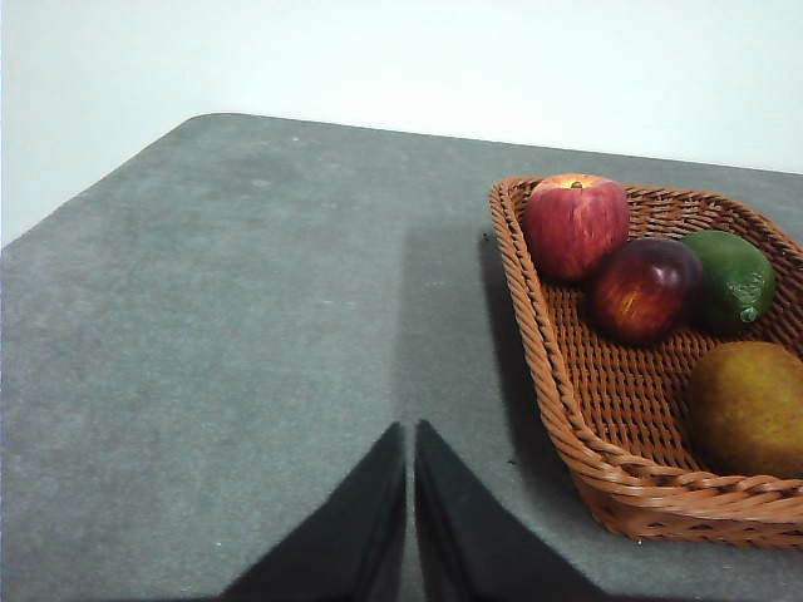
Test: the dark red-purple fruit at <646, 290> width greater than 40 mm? Yes.
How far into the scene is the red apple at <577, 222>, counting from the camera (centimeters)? 36.2
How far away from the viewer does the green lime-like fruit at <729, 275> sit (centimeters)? 33.9
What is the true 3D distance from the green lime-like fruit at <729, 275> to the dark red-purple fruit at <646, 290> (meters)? 0.063
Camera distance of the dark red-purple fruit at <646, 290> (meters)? 0.317
